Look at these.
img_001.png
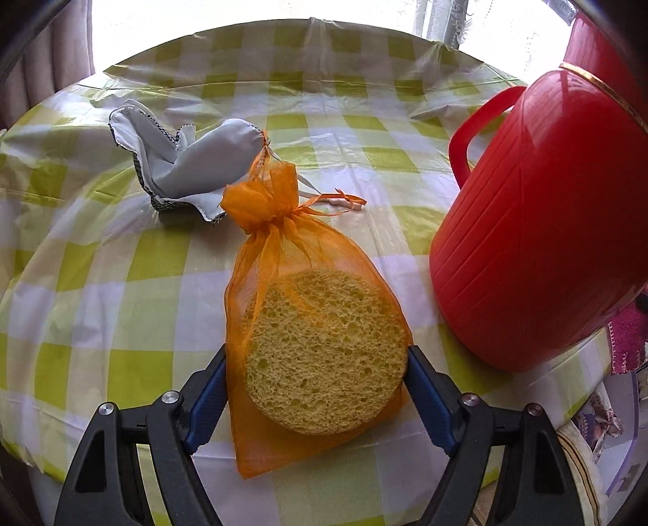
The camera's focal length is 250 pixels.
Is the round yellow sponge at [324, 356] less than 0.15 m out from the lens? Yes.
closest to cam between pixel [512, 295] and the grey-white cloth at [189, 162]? Between pixel [512, 295] and the grey-white cloth at [189, 162], the one closer to the camera is pixel [512, 295].
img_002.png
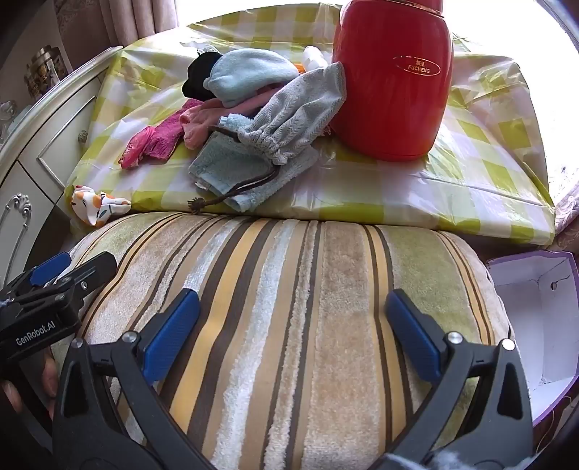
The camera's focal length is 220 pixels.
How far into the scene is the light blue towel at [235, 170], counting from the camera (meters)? The distance between the camera and the light blue towel at [235, 170] comes out to 0.203 m.
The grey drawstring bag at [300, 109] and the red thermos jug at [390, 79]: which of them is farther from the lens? Of the grey drawstring bag at [300, 109] and the red thermos jug at [390, 79], the more distant from the viewpoint is the grey drawstring bag.
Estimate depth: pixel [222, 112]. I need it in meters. Pixel [222, 112] appears at a camera distance of 0.201 m.
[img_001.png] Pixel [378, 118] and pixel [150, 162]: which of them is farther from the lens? From the camera's viewpoint, the farther of pixel [378, 118] and pixel [150, 162] is pixel [378, 118].
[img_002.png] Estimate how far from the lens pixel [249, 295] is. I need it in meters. Looking through the camera, pixel [249, 295] is about 0.114 m away.
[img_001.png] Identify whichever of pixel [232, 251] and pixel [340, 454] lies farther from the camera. Between pixel [232, 251] and pixel [340, 454], the object deeper in the scene is pixel [232, 251].
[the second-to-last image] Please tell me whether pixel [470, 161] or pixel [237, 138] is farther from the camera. Comparing how far pixel [470, 161] and pixel [237, 138] are from the camera, the farther is pixel [470, 161].
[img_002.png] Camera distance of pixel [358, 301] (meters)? Seen from the camera, pixel [358, 301] lies at a depth of 0.110 m.
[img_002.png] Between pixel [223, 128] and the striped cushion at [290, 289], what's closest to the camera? In the comparison between pixel [223, 128] and the striped cushion at [290, 289], the closer to the camera is the striped cushion at [290, 289].
